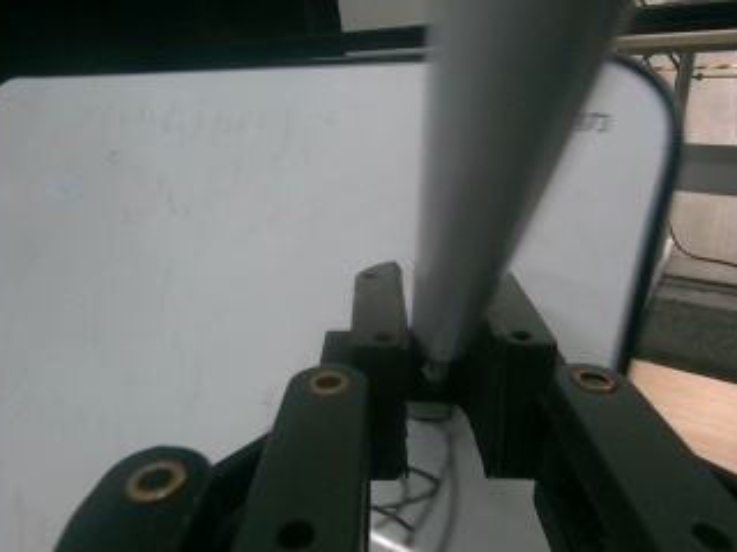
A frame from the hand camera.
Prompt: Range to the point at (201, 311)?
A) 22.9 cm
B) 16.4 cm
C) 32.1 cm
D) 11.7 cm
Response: B

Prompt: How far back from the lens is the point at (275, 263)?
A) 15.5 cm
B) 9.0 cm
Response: A

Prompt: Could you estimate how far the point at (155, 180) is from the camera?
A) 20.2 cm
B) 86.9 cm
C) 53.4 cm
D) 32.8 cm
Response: A

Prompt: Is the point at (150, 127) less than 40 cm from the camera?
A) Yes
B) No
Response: A

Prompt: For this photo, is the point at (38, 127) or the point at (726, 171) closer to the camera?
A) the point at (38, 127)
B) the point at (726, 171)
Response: A

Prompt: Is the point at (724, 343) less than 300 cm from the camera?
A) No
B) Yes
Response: B

